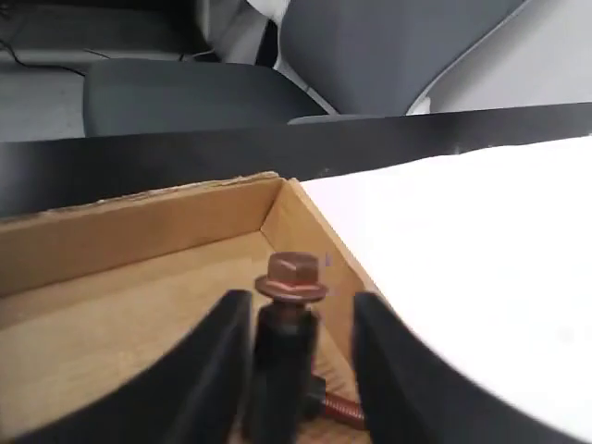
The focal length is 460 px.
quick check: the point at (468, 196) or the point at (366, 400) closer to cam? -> the point at (366, 400)
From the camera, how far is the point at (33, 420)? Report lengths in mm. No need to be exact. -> 62 mm
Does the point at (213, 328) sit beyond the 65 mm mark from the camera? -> yep
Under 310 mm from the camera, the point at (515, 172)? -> nope
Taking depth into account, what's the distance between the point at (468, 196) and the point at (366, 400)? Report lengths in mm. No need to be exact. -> 287 mm
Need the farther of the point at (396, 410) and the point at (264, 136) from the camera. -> the point at (264, 136)
